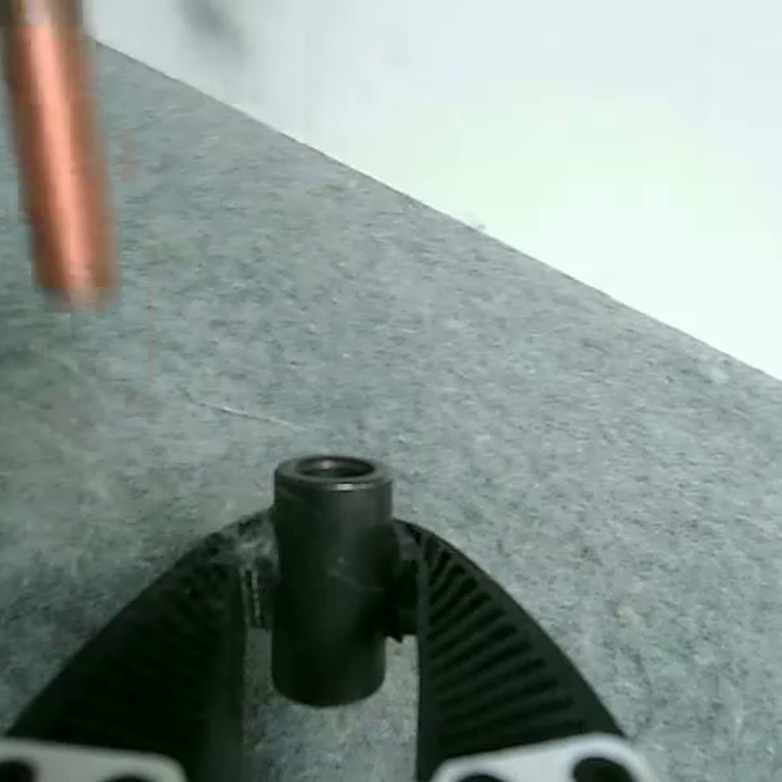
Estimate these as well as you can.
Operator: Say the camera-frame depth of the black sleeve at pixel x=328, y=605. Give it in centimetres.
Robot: The depth is 11 cm.
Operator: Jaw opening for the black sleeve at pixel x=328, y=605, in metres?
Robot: My estimate is 0.02 m.
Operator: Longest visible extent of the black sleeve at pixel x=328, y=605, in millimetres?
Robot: My estimate is 39 mm.
